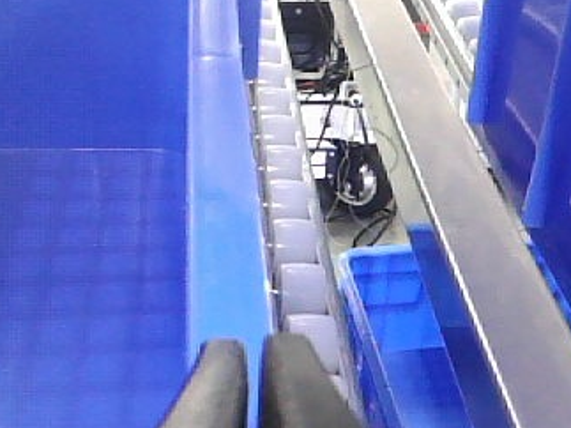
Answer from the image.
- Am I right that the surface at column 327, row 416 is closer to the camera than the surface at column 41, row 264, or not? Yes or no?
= yes
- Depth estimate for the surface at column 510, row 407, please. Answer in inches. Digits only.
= 12.9
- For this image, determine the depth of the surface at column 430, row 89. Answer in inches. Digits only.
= 19.0
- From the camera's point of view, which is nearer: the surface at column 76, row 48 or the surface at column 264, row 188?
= surface at column 76, row 48
